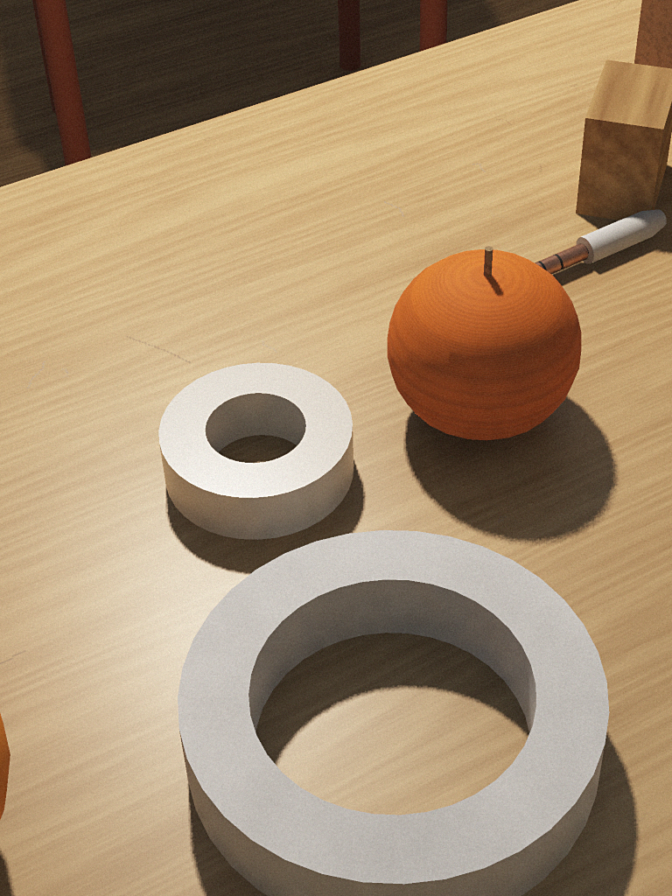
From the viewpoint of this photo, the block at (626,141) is 56.3 centimetres away.
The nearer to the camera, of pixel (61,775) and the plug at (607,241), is pixel (61,775).
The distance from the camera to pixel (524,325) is 46.5 centimetres.
